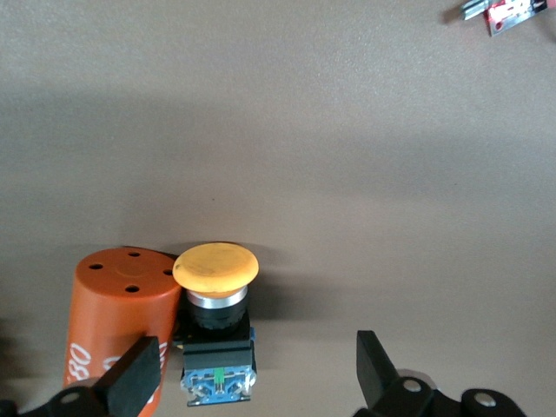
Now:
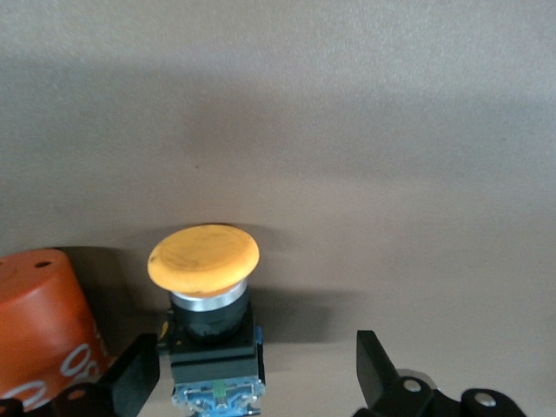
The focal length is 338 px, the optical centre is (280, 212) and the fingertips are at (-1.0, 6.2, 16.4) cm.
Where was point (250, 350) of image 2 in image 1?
[247, 343]
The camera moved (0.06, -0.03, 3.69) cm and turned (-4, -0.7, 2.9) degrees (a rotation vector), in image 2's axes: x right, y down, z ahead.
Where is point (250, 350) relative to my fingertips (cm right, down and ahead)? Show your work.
In image 1: (247, 343)
Lens distortion: small
Corrected for the turn = (247, 343) rotated by (4, 0.7, -2.9) degrees = (258, 318)
Disparity in y = 318 - 350 = -32 px
Pixels from centre = 318 - 212 = 106 px
Depth = (focal length · move down - pixels from centre · move ahead) / disparity = (338 · (-0.03) - 106 · 3.69) / (-32) = (-10.14 - 391.14) / (-32) = -401.28 / (-32) = 12.5 cm
Right of the camera = (x - centre x) · depth / focal length = (250 - 280) · 12.5 / 338 = -1.1 cm
Down from the camera = (y - centre y) · depth / focal length = (350 - 212) · 12.5 / 338 = 5.1 cm
From the fingertips = (right, down, depth) - fingertips = (-1.1, 5.1, 12.5) - (-1.0, 6.2, 16.4) = (-0.1, -1.1, -3.9) cm
Would the fingertips close on that exact spot? maybe
